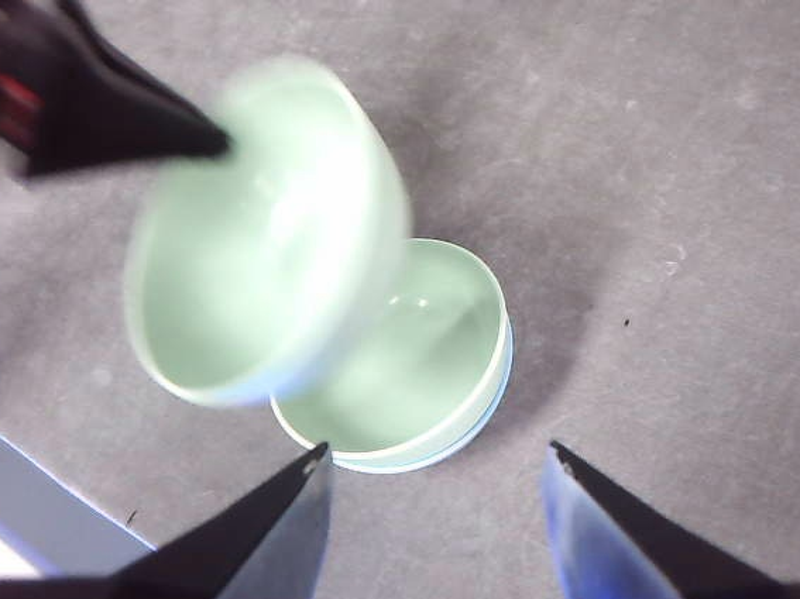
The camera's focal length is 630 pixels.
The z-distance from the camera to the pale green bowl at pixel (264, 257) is 29.9 cm.
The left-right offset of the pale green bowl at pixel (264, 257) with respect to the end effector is 8.2 cm to the left.
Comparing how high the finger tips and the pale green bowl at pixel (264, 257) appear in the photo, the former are lower.
